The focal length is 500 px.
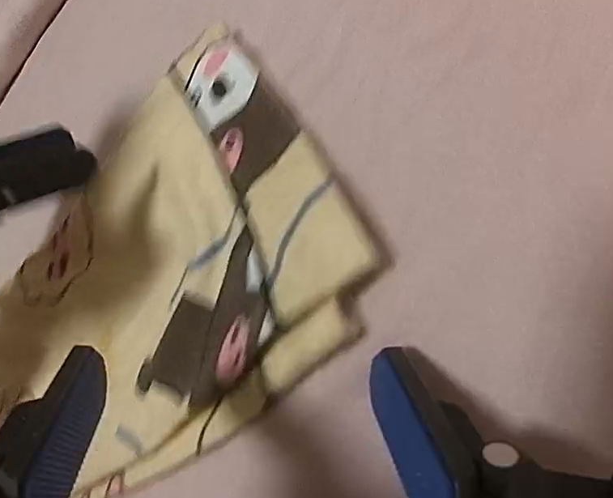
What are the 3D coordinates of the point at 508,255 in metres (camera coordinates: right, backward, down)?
(0.060, -0.140, 0.002)

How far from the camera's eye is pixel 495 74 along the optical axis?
0.522 feet

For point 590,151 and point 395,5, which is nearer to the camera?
point 590,151

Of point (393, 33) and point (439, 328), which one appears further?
point (393, 33)

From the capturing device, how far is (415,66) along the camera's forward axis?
0.596 ft

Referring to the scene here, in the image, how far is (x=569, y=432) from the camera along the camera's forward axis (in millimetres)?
111

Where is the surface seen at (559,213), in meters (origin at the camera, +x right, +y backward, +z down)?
(0.075, -0.132, -0.010)

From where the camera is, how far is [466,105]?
16.3 centimetres

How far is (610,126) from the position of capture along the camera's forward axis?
0.418 feet

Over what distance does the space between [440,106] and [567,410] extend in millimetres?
110

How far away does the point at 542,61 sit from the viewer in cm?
14.7

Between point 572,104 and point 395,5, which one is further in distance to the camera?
point 395,5

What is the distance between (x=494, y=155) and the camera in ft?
0.50

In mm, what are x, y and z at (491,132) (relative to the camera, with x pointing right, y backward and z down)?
(62, -154, -38)

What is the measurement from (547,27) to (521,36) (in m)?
0.01

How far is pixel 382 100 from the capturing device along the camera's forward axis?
185 millimetres

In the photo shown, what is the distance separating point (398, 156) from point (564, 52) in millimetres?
71

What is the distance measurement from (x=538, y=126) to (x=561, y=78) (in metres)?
0.02

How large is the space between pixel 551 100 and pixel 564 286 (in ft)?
0.20

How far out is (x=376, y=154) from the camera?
0.18 metres
